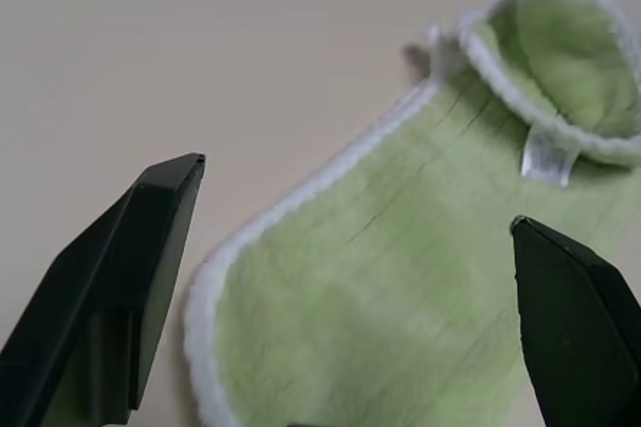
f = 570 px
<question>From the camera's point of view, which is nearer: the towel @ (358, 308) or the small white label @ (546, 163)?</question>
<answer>The towel.</answer>
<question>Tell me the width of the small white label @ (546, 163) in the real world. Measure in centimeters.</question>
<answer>2.4 centimeters.</answer>
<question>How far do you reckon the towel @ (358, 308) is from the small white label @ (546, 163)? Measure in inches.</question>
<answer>5.0 inches.</answer>
